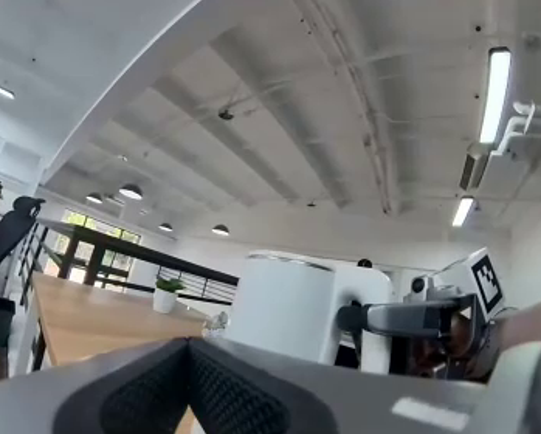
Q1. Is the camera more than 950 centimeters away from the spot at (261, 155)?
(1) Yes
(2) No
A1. 2

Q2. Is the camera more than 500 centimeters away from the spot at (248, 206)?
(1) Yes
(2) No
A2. 1

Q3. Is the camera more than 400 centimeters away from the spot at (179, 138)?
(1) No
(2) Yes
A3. 2

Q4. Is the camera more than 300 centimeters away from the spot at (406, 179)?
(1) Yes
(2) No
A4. 1

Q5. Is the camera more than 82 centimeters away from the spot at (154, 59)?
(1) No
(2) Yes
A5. 2

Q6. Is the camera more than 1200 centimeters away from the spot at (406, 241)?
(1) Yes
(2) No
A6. 2

